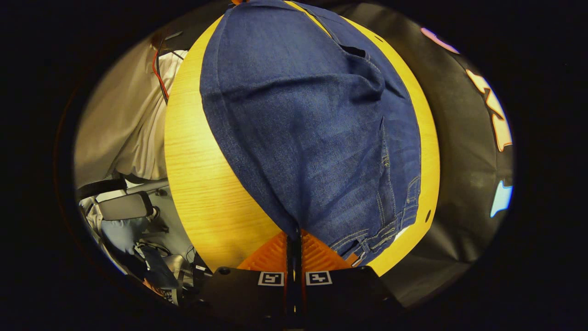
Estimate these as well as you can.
Between pixel (330, 231) and pixel (220, 96), the one that lies farther from the camera is pixel (330, 231).
Pixel (198, 171) and pixel (403, 244) are 45.2 cm apart.
As far as I can tell, pixel (198, 171) is 9.8 cm from the camera.
As for pixel (280, 278) and pixel (403, 244), the farther away is pixel (403, 244).
Going straight from pixel (220, 96) to pixel (280, 278) covers 14.9 cm.
Seen from the camera, pixel (345, 257) lies further off than pixel (306, 125) by about 2.1 cm.
A string stretched from pixel (330, 231) to pixel (306, 125) would measure 12.2 cm.
